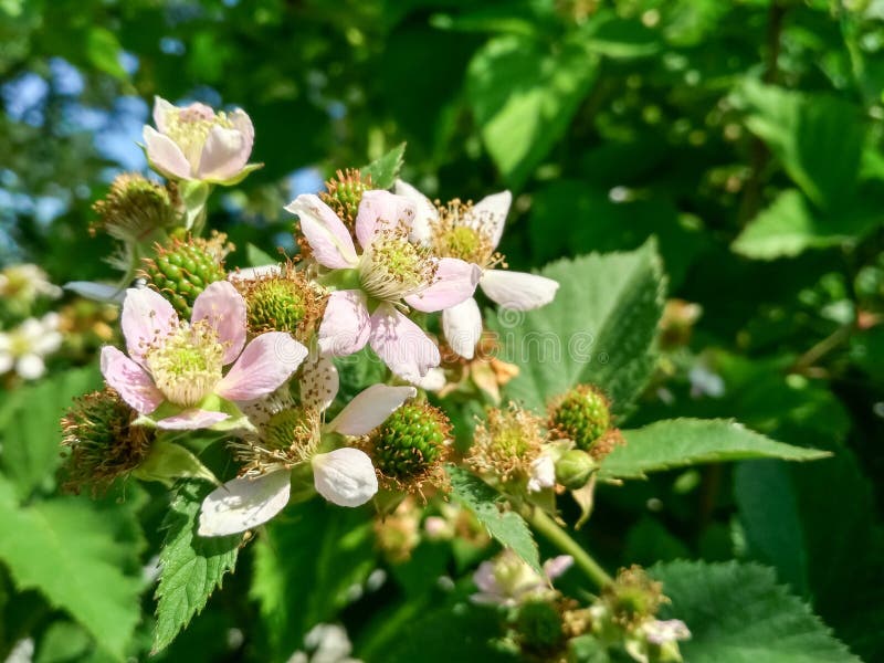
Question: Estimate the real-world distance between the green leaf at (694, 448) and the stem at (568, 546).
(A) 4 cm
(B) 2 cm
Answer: B

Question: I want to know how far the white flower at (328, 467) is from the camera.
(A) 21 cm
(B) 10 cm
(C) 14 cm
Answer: C

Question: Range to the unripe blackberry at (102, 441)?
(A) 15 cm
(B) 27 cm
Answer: A

